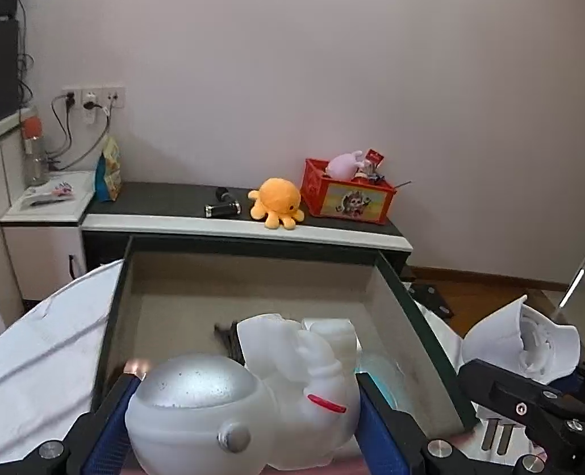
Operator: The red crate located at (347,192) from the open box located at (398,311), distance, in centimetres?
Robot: around 99.3 centimetres
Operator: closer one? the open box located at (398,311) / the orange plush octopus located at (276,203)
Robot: the open box
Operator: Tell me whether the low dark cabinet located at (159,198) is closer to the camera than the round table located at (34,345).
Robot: nope
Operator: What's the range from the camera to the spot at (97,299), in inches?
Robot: around 12.3 inches
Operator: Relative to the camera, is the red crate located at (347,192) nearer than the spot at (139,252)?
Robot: nope
